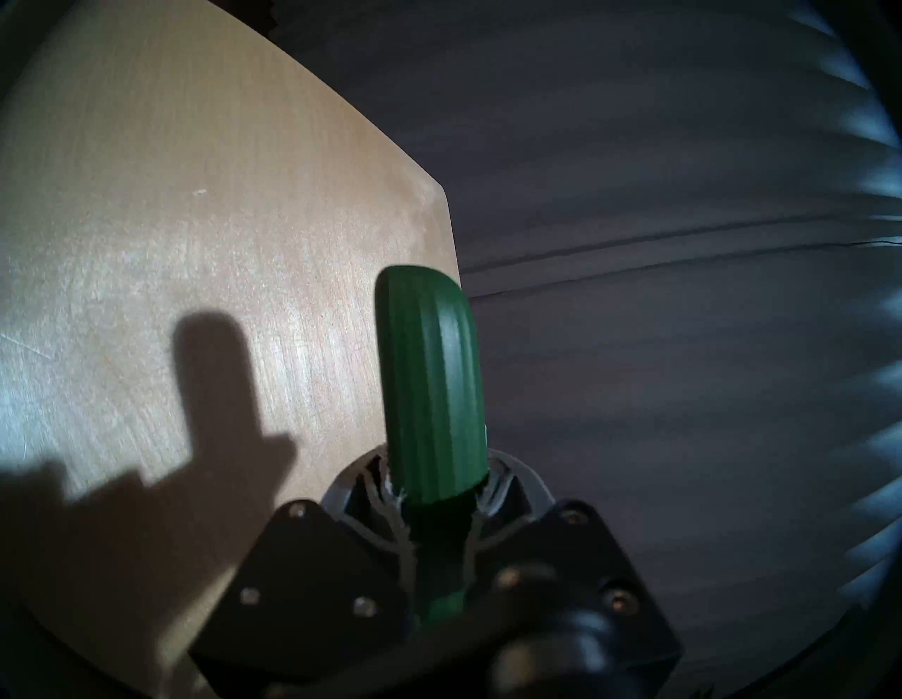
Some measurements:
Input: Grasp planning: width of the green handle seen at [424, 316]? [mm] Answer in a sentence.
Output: A gripper closing on the green handle seen at [424, 316] needs an opening of about 28 mm.
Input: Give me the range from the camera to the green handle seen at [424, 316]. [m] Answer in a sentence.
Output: Seen from the camera, the green handle seen at [424, 316] lies at a depth of 0.090 m.
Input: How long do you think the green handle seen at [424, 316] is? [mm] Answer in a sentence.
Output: Taking its longest dimension, the green handle seen at [424, 316] measures about 64 mm.
